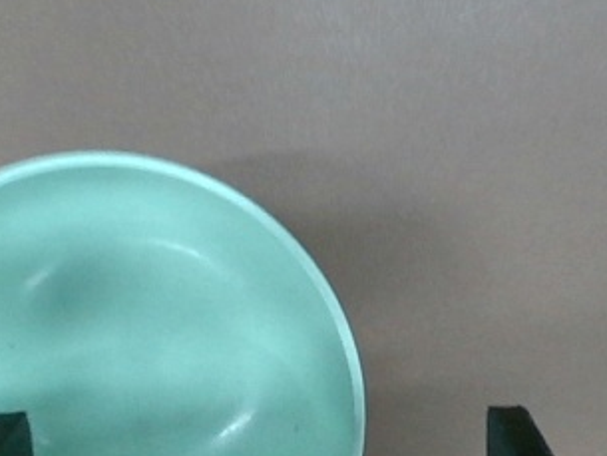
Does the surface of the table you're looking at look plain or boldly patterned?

Plain

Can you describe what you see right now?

I see part of an empty mint-green bowl on a plain greyish-brown surface, with the dark tips of my gripper at the bottom edge.

Estimate the distance from the camera to the surface at [148, 80].

233 mm

depth of the green bowl at [98, 361]

238 mm

Distance from the surface at [590, 214] to the green bowl at [98, 361]?

157 mm

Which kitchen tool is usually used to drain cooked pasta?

A colander

